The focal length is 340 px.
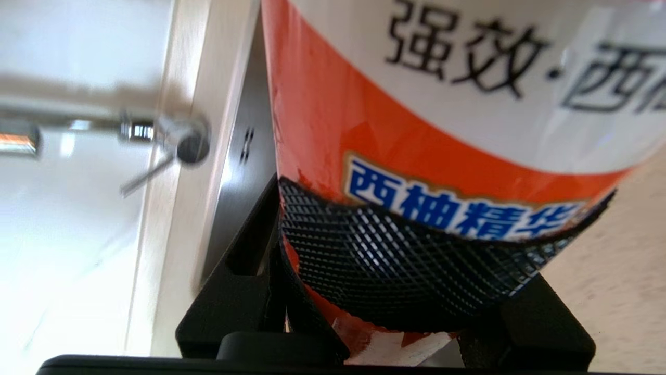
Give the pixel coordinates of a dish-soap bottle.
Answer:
(468, 103)

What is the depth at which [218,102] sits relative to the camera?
1.568 feet

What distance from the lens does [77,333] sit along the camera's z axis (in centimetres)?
53.7

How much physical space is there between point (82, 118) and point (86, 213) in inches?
6.43

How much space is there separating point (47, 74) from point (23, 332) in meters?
0.368

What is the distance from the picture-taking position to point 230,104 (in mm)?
470

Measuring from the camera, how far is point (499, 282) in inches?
2.66

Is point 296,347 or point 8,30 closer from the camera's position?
point 296,347

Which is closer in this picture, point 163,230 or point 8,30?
point 8,30

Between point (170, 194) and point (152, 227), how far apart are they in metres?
0.063

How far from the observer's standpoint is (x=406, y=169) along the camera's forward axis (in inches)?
2.12

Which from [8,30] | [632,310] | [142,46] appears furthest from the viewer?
[142,46]

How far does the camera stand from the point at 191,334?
7.0cm

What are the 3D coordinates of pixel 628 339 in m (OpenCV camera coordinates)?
(0.189, 0.096, 0.216)

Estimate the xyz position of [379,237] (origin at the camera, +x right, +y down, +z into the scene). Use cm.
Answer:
(0.8, 0.9, 6.4)

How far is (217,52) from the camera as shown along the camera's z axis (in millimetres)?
476

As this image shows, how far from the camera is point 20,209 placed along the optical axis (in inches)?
16.49

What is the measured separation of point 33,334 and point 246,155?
40.6 centimetres
